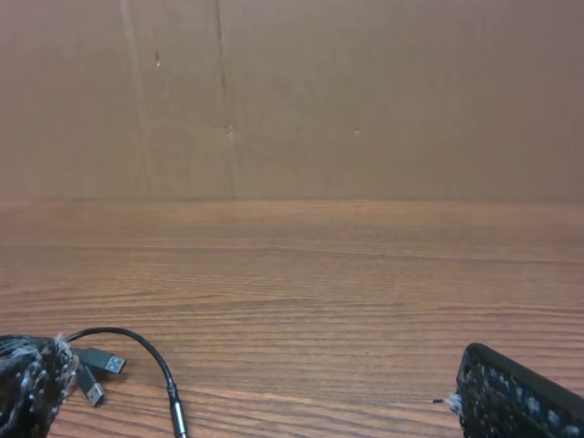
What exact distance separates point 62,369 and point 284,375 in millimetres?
256

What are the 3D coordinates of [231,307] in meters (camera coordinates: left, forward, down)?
(0.062, 0.402, 0.090)

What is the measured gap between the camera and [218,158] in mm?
628

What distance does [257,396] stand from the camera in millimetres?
304

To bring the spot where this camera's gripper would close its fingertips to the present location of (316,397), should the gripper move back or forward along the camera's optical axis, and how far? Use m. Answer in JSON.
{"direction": "forward", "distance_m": 0.207}

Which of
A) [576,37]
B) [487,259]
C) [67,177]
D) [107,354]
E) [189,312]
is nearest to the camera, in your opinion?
[107,354]

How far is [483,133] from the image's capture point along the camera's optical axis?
57.3 cm

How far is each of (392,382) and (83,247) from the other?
43.2 centimetres

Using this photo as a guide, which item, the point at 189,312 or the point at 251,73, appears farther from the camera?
the point at 251,73

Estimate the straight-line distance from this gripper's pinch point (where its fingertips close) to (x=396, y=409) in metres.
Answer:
0.24

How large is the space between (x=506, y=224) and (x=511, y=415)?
522mm

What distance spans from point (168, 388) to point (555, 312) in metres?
0.35

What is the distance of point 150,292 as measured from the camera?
428mm

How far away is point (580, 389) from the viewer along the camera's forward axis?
0.999 feet

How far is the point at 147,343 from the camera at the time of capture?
0.34 metres

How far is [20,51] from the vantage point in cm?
58.6

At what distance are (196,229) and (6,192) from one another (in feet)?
1.38

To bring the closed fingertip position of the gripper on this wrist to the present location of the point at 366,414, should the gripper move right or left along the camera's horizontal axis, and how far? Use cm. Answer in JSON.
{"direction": "right", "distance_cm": 6.0}

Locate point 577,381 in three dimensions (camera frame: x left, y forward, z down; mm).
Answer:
(-216, 311, 123)

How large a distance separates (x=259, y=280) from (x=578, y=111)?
1.586 feet

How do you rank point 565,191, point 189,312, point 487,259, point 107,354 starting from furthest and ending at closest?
point 565,191 > point 487,259 > point 189,312 > point 107,354

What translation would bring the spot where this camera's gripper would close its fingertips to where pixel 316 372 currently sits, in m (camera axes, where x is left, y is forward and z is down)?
(-0.026, 0.229, 0.091)

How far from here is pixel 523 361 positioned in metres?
0.33

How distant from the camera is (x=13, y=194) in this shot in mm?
696

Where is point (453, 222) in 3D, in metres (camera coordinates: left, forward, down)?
(-0.219, 0.552, 0.004)

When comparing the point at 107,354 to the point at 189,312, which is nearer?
the point at 107,354

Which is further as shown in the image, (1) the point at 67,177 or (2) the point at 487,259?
(1) the point at 67,177
